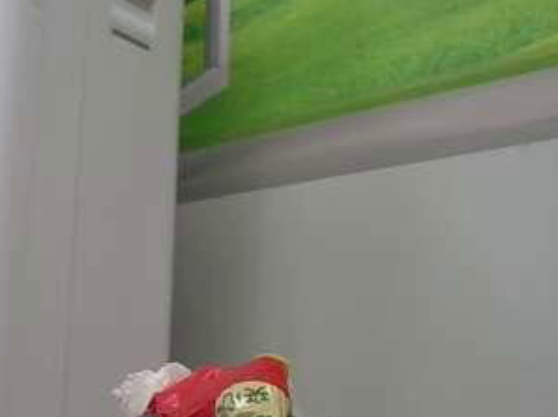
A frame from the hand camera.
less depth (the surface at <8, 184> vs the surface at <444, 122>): the surface at <8, 184>
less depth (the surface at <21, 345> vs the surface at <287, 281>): the surface at <21, 345>
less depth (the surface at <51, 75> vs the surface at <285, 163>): the surface at <51, 75>
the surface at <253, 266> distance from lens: 110.9 cm
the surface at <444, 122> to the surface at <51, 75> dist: 49.4 cm
